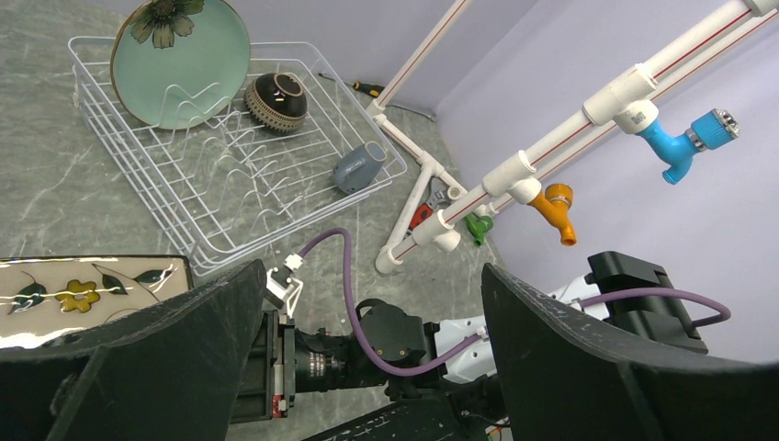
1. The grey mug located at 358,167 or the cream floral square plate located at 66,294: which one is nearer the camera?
The cream floral square plate.
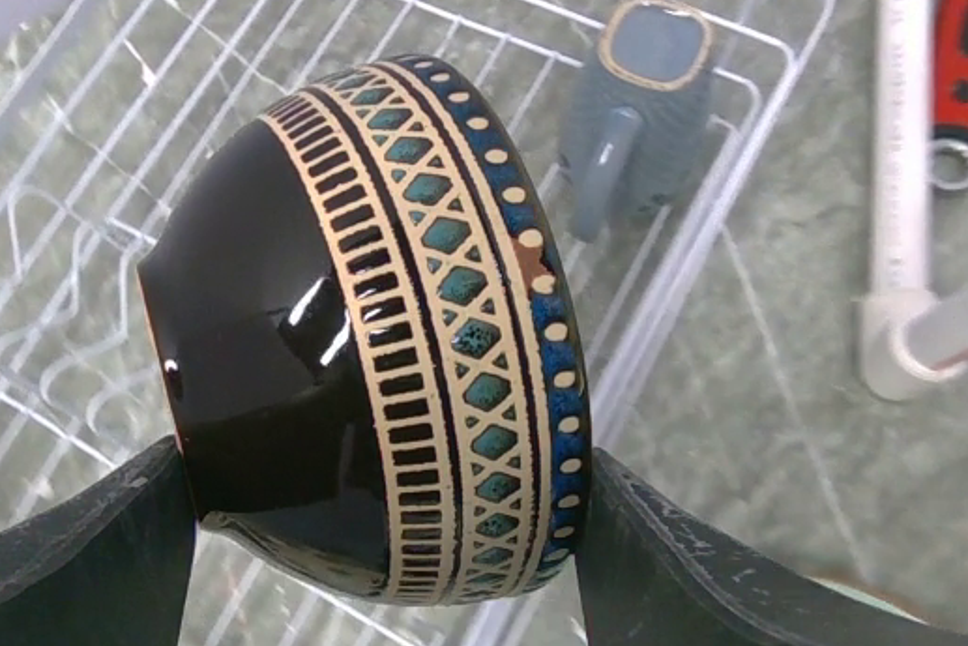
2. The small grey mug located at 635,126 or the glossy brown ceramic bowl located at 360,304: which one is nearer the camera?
The glossy brown ceramic bowl.
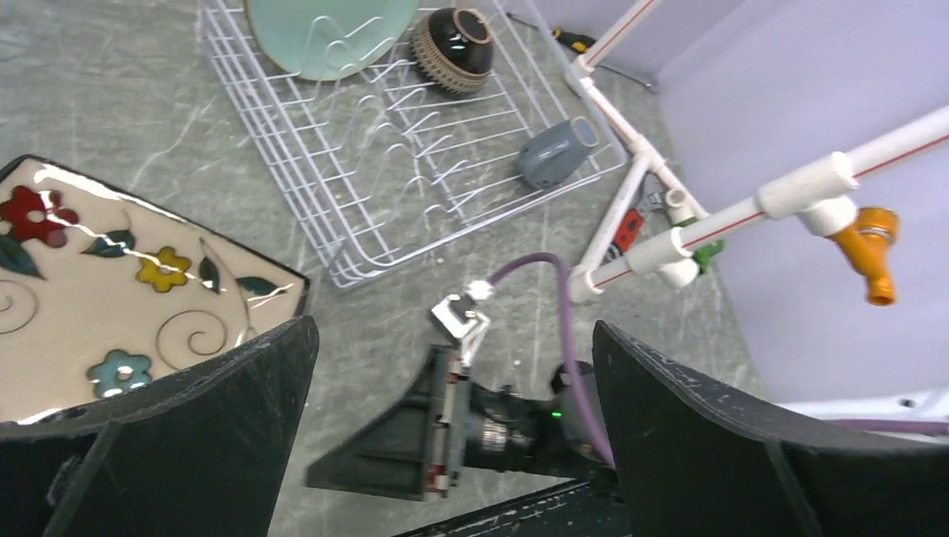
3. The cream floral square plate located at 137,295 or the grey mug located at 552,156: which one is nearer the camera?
The cream floral square plate.
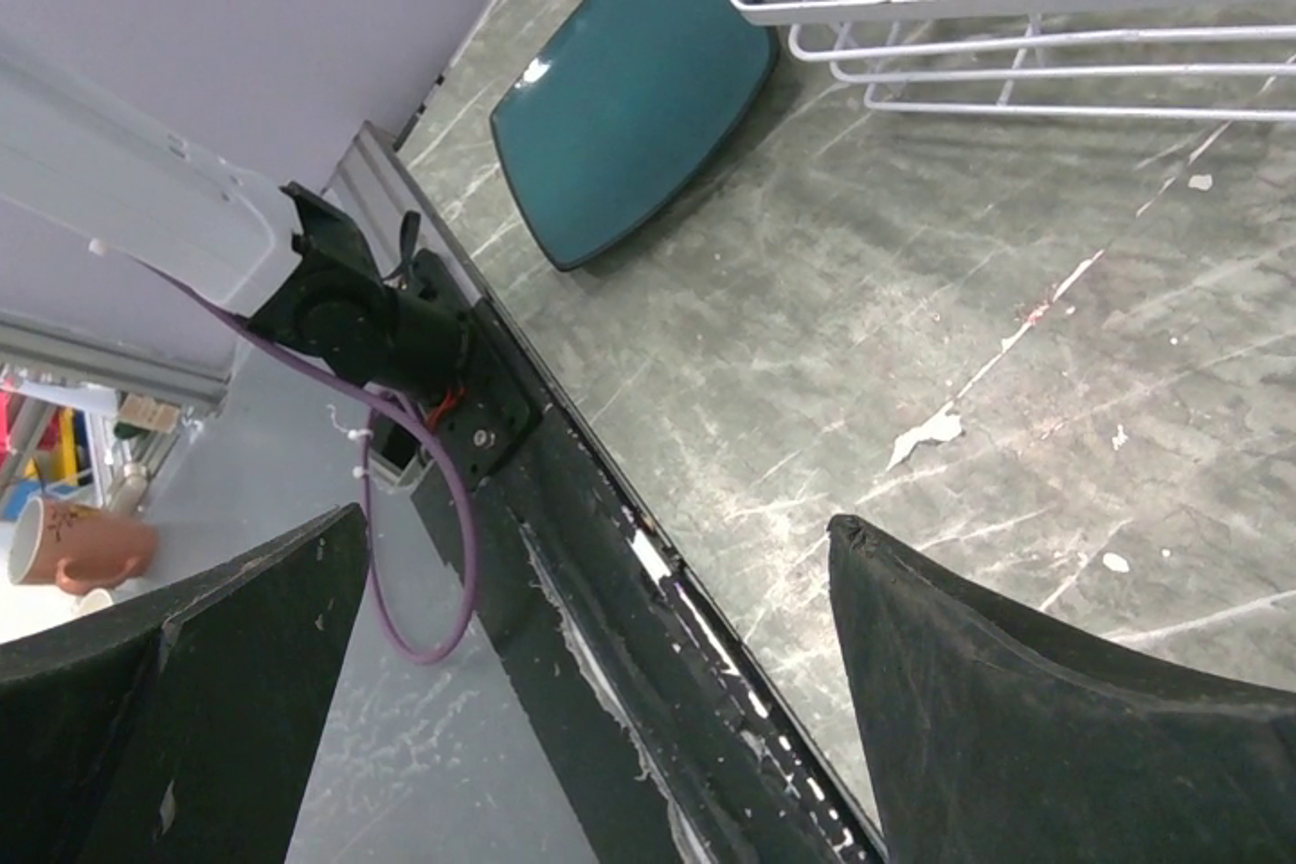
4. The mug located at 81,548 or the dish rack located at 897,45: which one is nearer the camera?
The dish rack.
